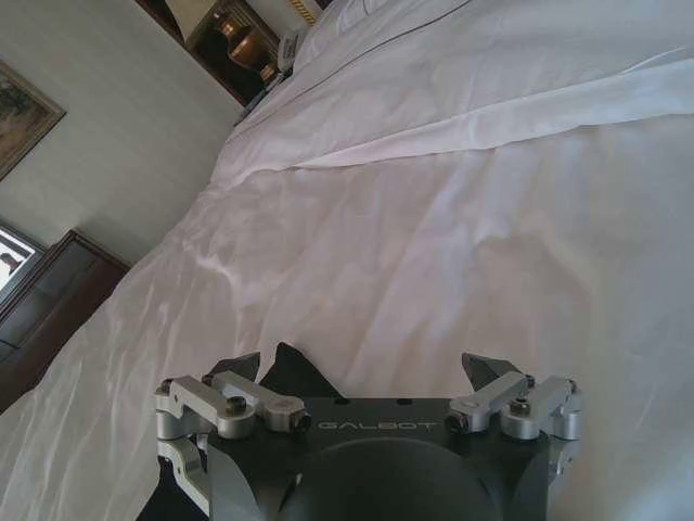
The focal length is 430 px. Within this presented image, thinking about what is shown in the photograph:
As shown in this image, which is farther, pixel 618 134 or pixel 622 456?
pixel 618 134

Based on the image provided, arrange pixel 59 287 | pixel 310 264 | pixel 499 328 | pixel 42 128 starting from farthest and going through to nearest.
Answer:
1. pixel 42 128
2. pixel 59 287
3. pixel 310 264
4. pixel 499 328

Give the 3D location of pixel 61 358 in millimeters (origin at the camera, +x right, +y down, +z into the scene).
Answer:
(-851, 288, 1273)

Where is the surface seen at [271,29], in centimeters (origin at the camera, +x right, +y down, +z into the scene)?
(-39.7, -130.7, 236.0)

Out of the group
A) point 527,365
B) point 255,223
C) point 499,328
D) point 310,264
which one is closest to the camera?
point 527,365

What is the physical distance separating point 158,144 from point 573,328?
348.8 cm

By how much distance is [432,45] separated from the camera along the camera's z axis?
499 millimetres

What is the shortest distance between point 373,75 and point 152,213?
10.018ft

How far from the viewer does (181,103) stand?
3263 millimetres

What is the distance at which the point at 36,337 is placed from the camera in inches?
101.10

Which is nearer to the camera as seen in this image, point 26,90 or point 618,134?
point 618,134

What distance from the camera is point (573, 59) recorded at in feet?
0.99

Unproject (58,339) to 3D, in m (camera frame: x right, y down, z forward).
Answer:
(-1.772, 0.470, 2.622)

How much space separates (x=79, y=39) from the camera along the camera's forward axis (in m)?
2.91

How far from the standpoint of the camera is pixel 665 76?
0.25 m

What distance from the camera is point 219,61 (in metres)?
3.23

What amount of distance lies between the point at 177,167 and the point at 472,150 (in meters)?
3.30

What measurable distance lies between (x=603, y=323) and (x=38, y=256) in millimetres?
3492

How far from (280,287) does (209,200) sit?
3.003 ft

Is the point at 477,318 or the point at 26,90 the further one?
the point at 26,90

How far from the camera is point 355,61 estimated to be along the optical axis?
684 mm

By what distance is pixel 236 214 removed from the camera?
848 mm

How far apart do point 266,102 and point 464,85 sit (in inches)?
38.65
